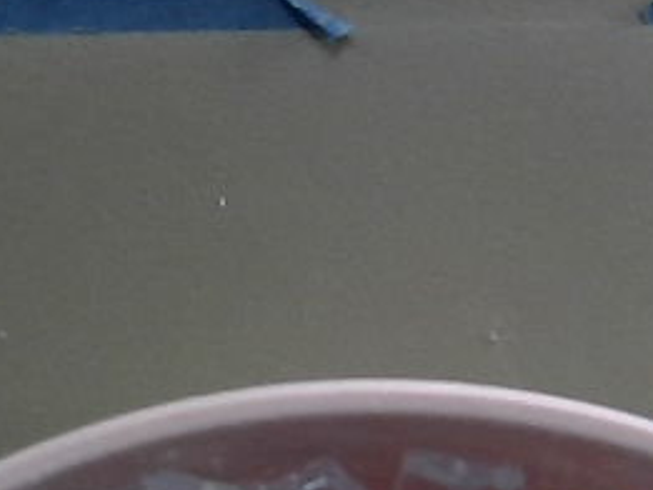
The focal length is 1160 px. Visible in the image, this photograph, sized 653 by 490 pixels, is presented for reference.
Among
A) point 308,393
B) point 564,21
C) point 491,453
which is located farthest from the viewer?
point 564,21

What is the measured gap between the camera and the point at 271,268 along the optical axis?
0.740 feet

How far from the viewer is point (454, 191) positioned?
22.5cm

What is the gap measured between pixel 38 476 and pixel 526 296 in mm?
123

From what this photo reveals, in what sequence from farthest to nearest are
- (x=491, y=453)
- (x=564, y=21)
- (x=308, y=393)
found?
(x=564, y=21), (x=491, y=453), (x=308, y=393)

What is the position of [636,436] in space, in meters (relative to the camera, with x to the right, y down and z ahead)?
(0.034, 0.021, 0.124)

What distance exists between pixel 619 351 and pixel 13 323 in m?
0.119

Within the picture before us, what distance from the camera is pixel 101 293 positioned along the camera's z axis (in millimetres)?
228

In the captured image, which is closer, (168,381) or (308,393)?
(308,393)

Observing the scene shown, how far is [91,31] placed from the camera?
9.06 inches

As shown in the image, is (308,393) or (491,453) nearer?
(308,393)

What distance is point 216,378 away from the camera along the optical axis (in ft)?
0.745

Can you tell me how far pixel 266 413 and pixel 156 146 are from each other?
11.3cm

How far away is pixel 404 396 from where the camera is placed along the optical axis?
0.413ft

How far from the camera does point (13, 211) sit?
229 mm

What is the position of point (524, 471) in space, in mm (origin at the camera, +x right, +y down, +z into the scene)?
(27, 31, 156)

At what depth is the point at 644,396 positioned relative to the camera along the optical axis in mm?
222

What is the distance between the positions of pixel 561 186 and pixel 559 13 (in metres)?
0.033

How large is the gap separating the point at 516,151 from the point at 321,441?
9.3 centimetres

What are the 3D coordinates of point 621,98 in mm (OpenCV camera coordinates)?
(56, -28, 225)

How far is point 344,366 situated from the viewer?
225 millimetres

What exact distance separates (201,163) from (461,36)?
0.056 meters

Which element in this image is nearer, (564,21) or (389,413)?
(389,413)
